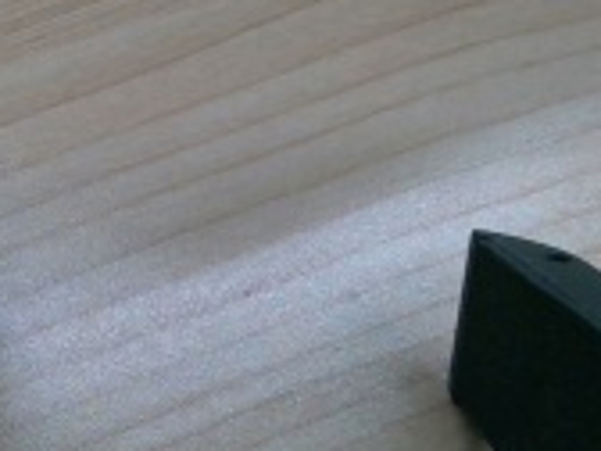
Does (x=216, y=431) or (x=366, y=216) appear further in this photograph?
(x=366, y=216)

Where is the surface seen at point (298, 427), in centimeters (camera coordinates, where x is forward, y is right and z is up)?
(10.6, -0.1, -2.7)

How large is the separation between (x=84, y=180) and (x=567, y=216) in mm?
75

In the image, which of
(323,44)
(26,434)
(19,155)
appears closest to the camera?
(26,434)

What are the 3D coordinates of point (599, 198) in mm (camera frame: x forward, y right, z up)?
(134, 45, 4)

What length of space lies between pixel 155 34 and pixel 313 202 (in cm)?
4.2

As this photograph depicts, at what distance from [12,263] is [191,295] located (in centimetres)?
2.7

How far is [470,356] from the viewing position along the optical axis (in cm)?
9.8

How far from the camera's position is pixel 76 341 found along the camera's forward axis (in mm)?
105

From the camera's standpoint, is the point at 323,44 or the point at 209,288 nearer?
the point at 209,288

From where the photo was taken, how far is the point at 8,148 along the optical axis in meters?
0.118

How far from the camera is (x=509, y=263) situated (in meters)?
0.086

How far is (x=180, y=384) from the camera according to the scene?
0.345 ft

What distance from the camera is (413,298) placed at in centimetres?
11.9

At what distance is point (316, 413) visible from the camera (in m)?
0.107

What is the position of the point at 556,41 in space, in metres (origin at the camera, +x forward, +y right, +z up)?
(0.150, 0.044, 0.032)

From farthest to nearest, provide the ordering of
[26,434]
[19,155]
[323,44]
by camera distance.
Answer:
[323,44]
[19,155]
[26,434]

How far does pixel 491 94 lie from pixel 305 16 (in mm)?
34

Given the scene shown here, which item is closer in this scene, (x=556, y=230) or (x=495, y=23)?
(x=556, y=230)

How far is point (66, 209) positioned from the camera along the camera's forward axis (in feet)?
0.377

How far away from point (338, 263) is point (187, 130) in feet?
0.106

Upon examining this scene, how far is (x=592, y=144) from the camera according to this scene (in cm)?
13.9

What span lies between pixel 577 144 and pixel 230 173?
57mm
